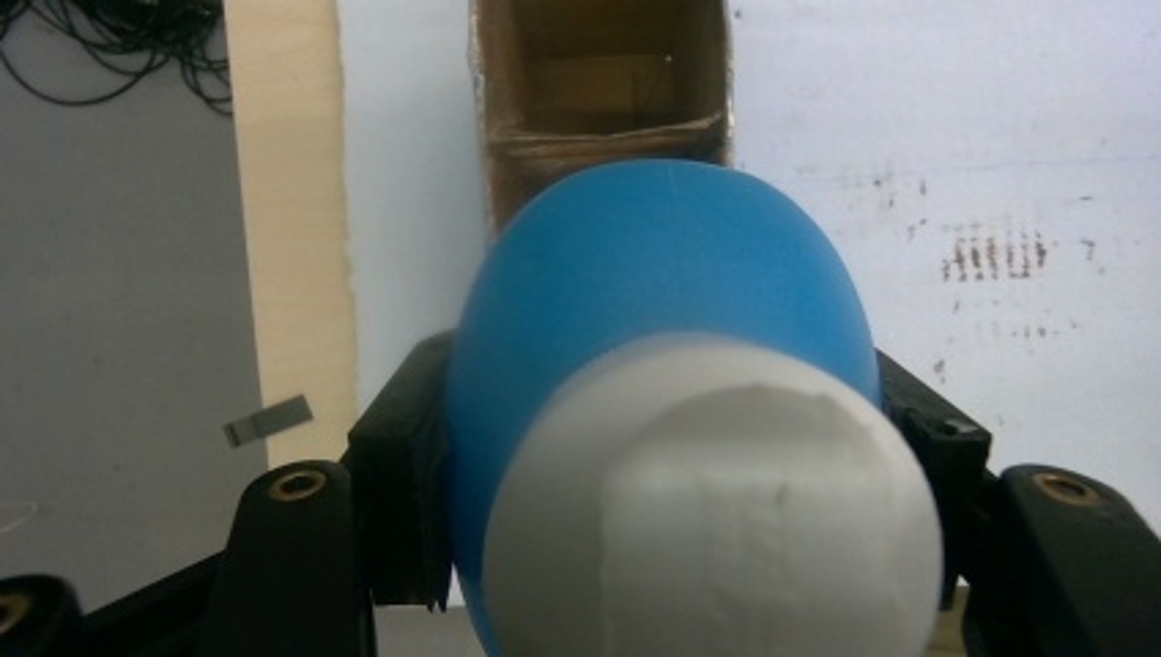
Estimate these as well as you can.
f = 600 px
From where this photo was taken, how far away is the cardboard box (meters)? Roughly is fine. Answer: I'd say 0.40 meters.
